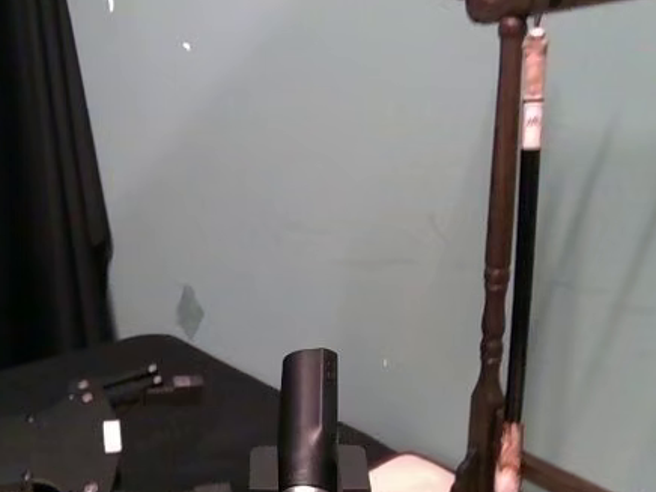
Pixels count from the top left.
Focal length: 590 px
(1) Please give distance of the surface at x=438, y=316 from the surface at x=273, y=75.
[a] 27 centimetres [b] 43 centimetres
Solution: a
(2) Which would the camera see as farther away: the surface at x=273, y=75 or the surface at x=438, y=316?
[a] the surface at x=438, y=316 [b] the surface at x=273, y=75
Solution: b
(3) Which object, the surface at x=92, y=103 or the surface at x=625, y=379, has more distance to the camera?
[a] the surface at x=92, y=103 [b] the surface at x=625, y=379
Solution: a
(4) Depth to the surface at x=321, y=221, please.
[a] 55 centimetres [b] 257 centimetres [c] 119 centimetres
Solution: a
